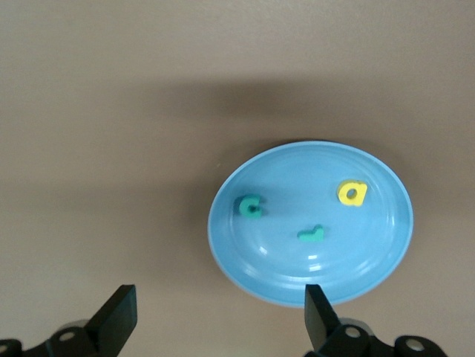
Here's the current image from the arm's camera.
The left/right gap between the gripper fingers and the blue plate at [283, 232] measures 57 mm right.
